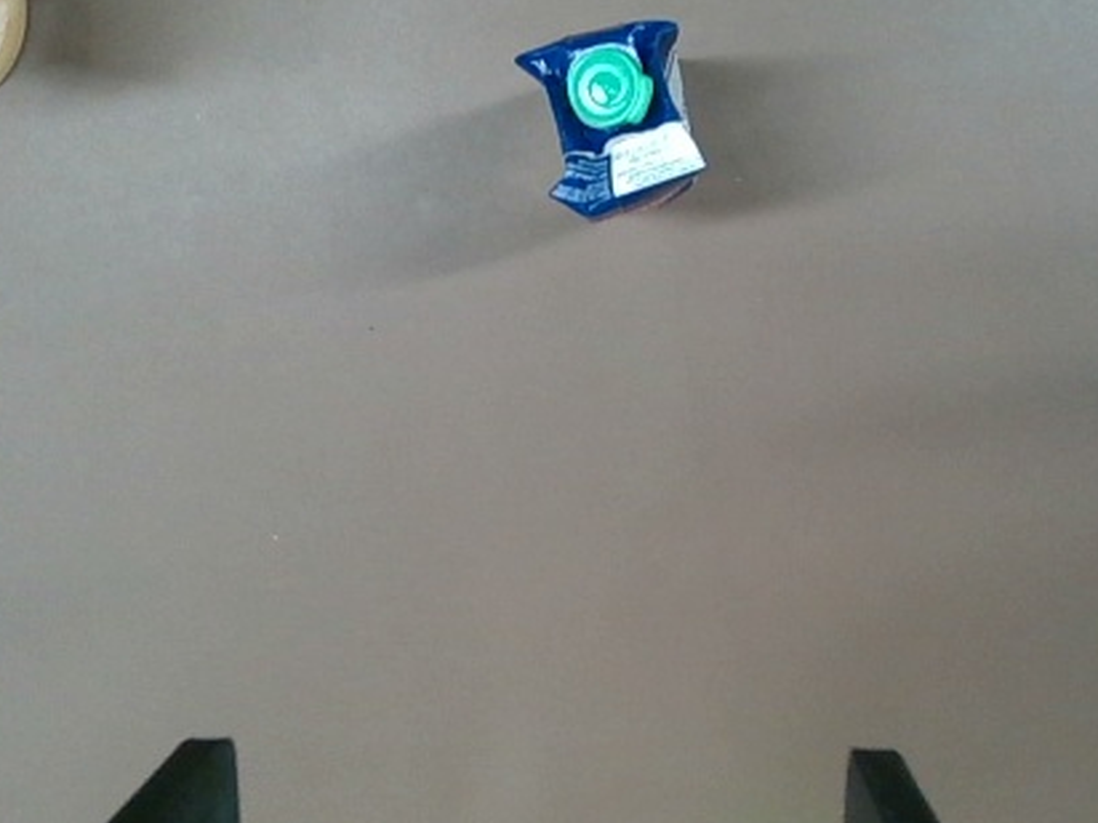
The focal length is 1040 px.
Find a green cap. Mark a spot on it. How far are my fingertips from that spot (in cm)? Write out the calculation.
Where the fingertips would meet: at (543, 806), depth ≈ 16.4 cm
Green cap: at (608, 86), depth ≈ 42.1 cm
Ahead = object depth - fingertip depth = 42.1 - 16.4 = 25.7 cm
Right of the fingertips ≈ 1.1 cm
Down from the fingertips ≈ -19.7 cm
Total distance = sqrt(ahead^2 + right^2 + down^2) = sqrt(25.7^2 + 1.1^2 + (-19.7)^2) = 32.4 cm
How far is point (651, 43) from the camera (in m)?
0.42
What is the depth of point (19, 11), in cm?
59.5
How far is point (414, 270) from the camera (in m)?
0.63
